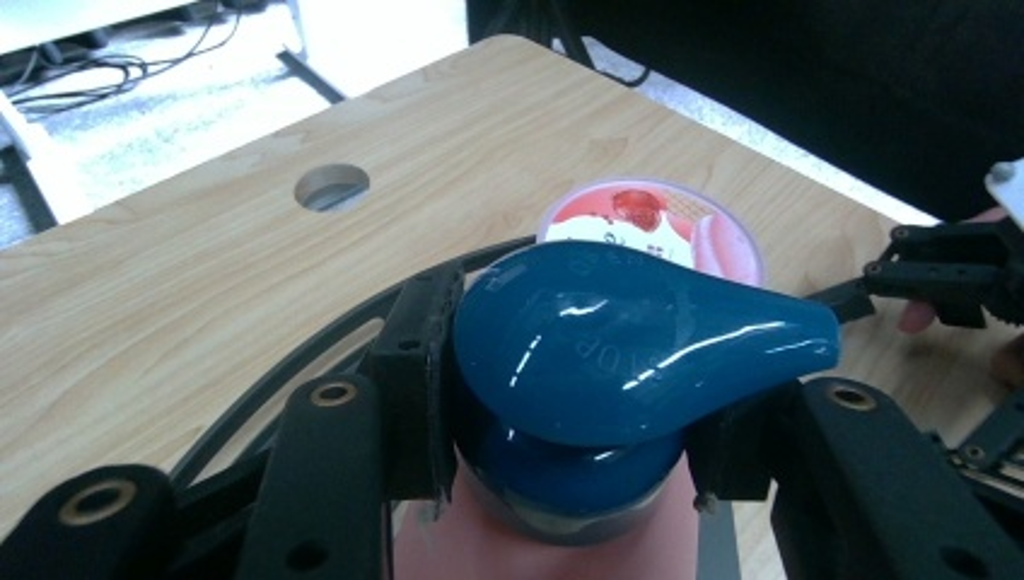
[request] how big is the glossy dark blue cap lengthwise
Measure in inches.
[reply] 1.8
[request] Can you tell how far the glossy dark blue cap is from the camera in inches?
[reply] 2.9
